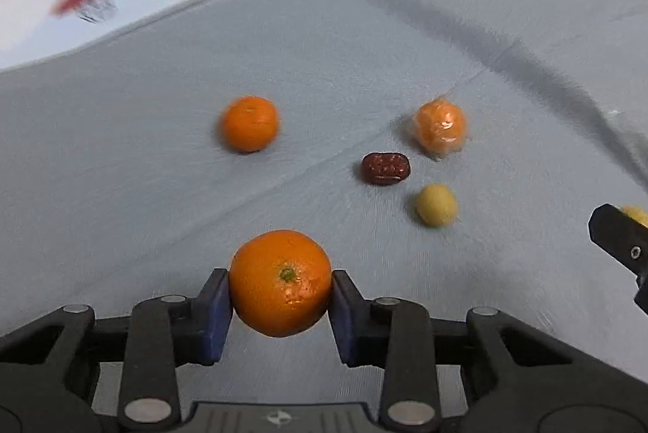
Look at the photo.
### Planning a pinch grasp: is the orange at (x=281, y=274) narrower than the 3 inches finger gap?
Yes.

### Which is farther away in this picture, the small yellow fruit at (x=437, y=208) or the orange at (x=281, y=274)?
The small yellow fruit.

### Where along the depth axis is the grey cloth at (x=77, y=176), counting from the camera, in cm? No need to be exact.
About 28 centimetres.

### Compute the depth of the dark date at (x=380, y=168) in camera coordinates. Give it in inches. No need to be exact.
About 11 inches.

